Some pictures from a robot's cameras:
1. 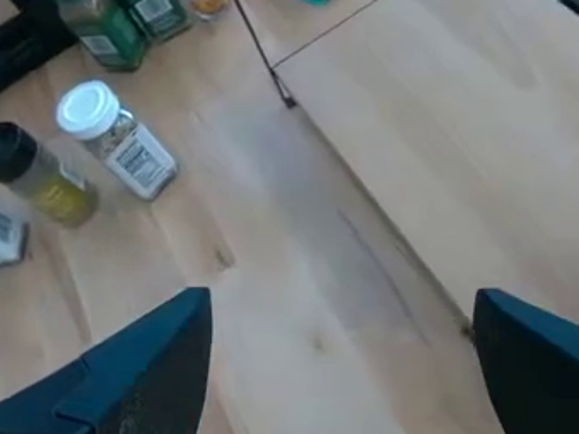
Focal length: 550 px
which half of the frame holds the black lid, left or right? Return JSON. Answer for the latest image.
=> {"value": "left"}
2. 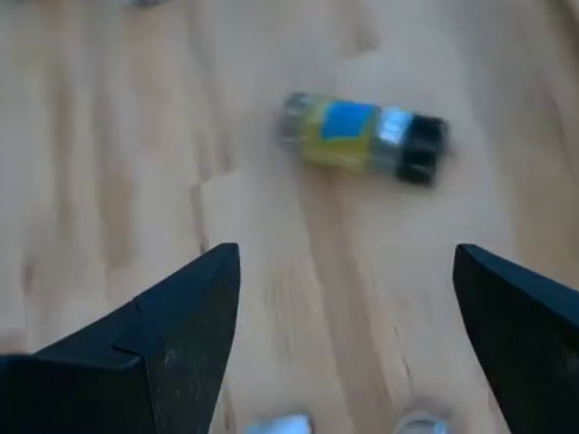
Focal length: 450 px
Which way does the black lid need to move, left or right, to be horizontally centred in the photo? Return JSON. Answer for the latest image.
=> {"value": "left"}
